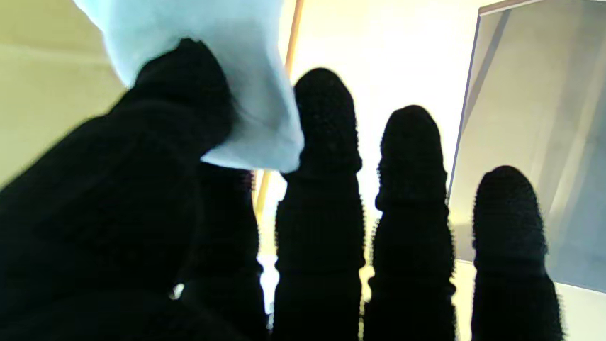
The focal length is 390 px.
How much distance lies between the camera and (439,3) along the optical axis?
0.572m

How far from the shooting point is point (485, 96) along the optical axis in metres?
0.582

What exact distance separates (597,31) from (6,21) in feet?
2.057

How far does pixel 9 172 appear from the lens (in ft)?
0.703

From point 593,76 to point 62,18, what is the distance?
60.8cm

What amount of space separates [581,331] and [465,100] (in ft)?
1.319

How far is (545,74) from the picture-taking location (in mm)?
546

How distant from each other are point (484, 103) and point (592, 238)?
25.3 centimetres

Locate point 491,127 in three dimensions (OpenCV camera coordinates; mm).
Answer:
(285, -64, 588)

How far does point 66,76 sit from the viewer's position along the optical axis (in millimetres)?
203

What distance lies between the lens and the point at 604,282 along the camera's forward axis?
555mm

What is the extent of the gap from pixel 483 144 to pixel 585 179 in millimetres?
148

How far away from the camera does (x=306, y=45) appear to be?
0.629 meters

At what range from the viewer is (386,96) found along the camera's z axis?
0.616 meters

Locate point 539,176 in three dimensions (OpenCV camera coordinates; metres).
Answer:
(0.353, 0.009, 0.575)

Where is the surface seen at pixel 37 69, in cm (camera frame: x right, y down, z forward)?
(-13.7, -5.2, 20.2)

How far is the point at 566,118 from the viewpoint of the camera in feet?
1.799
